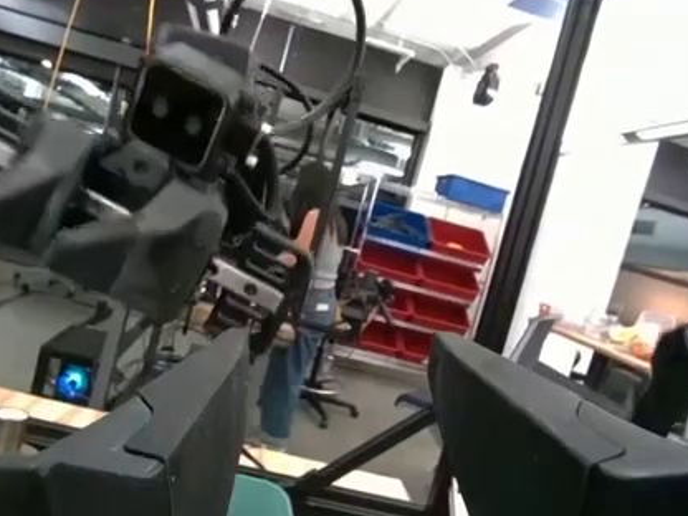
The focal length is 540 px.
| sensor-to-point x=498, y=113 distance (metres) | 5.54 |
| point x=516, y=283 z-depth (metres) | 0.86 |
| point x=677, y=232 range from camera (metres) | 4.73 |
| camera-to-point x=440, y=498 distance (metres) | 0.95 |
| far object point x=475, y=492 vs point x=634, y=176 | point x=634, y=176 |
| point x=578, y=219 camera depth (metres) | 4.58 |
